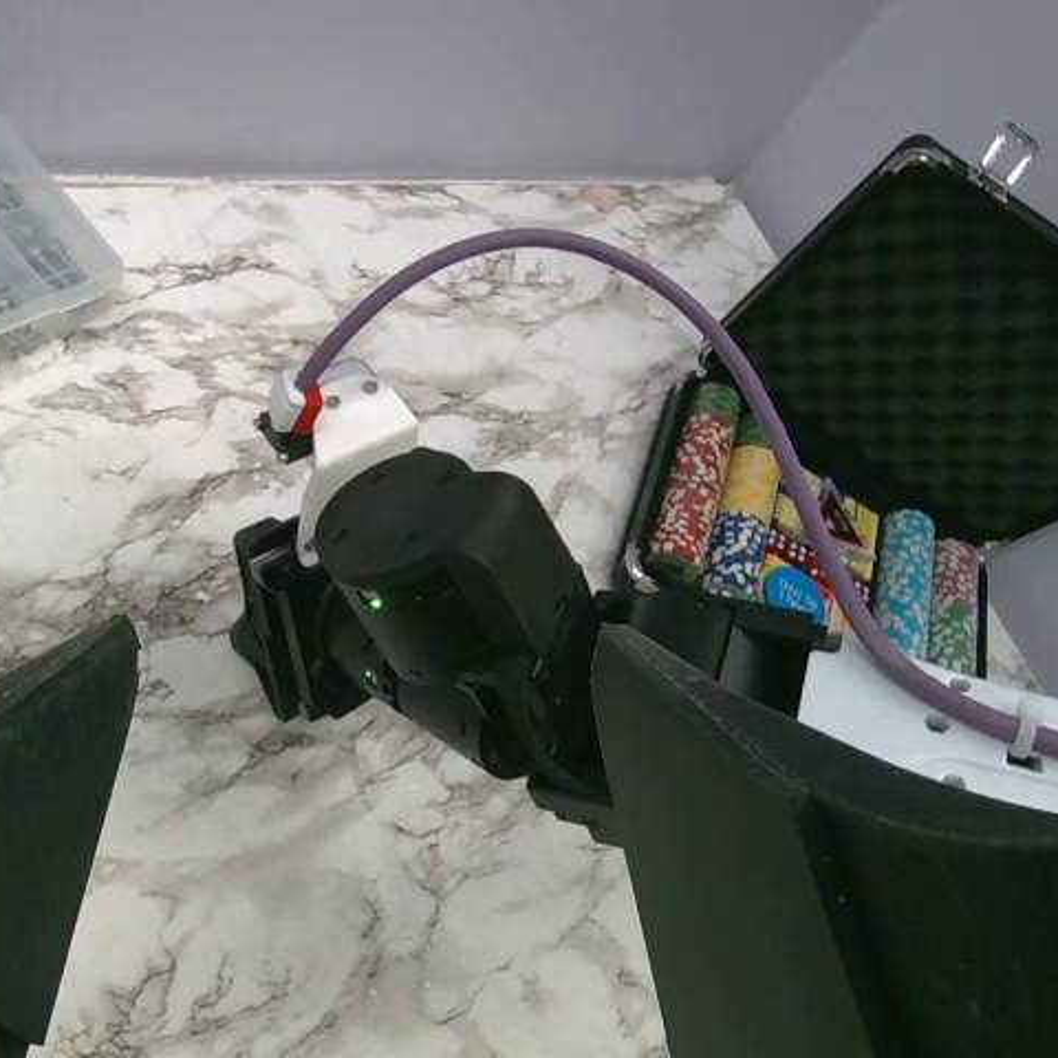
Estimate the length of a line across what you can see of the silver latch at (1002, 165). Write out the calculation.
True size ≈ 3.5 cm
Edge pixels: (988, 187), (1023, 133)
Size in the image = sqrt((1023 - 988)^2 + (187 - 133)^2) = 64 px
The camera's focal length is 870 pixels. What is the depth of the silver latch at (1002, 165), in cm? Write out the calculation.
Depth = focal length * true size / size in the image = 870 * 3.5 / 64 = 47.6 cm
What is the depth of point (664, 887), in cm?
11.3
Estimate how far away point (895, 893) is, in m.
0.060
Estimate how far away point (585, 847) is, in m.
0.502
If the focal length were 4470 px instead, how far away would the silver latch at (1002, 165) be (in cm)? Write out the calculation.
Depth = focal length * true size / size in the image = 4470 * 3.5 / 64 = 244.5 cm
